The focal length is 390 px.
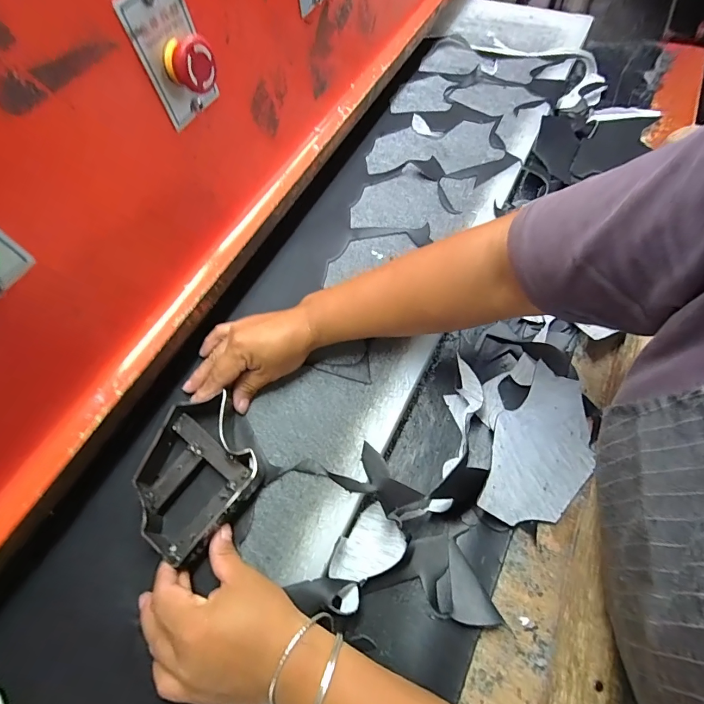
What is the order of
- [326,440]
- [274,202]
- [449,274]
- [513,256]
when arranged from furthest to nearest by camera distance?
[274,202]
[326,440]
[449,274]
[513,256]

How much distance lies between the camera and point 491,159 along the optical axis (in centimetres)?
57.3

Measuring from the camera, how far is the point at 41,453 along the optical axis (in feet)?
1.087

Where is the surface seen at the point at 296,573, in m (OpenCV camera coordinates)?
(-0.048, 0.193, 0.352)

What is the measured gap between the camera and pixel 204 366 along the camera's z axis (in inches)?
16.79

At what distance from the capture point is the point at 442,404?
44.6 cm

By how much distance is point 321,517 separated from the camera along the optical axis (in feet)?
1.219

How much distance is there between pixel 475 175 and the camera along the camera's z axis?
1.830ft

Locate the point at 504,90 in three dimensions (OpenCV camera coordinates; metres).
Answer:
(0.258, -0.441, 0.640)

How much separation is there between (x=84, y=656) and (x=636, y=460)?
0.434m

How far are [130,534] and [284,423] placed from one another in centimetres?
16.5

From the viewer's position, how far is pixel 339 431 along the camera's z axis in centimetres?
40.7

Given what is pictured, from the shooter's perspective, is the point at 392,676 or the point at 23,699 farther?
the point at 23,699

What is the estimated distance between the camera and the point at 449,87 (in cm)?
65.5

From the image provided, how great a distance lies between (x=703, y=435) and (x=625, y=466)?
50 mm

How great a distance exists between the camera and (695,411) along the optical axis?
0.192 m

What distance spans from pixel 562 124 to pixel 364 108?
12.92 inches

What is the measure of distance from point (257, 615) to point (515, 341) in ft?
1.233

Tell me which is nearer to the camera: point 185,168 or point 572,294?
point 572,294

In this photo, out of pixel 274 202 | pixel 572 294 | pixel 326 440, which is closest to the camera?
pixel 572 294

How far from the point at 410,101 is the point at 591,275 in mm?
542

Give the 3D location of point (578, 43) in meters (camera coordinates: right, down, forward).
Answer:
(0.408, -0.554, 0.675)

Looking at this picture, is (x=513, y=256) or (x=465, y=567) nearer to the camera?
(x=513, y=256)
